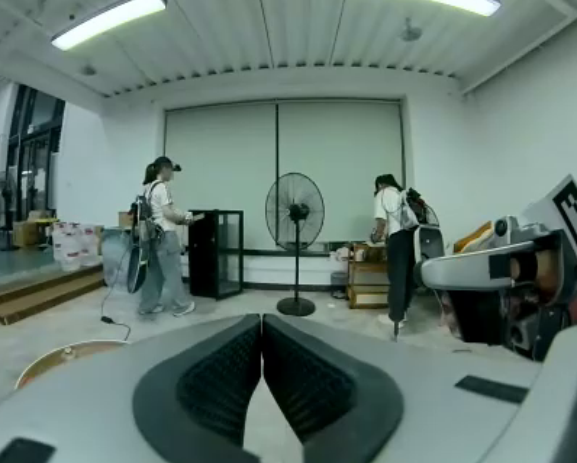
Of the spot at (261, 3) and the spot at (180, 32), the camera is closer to the spot at (261, 3).
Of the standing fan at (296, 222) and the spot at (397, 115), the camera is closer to the standing fan at (296, 222).
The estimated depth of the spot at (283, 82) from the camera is 2.45 m.
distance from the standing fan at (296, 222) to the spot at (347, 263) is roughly 1.03 m
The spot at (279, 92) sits 2.52 m from the camera.
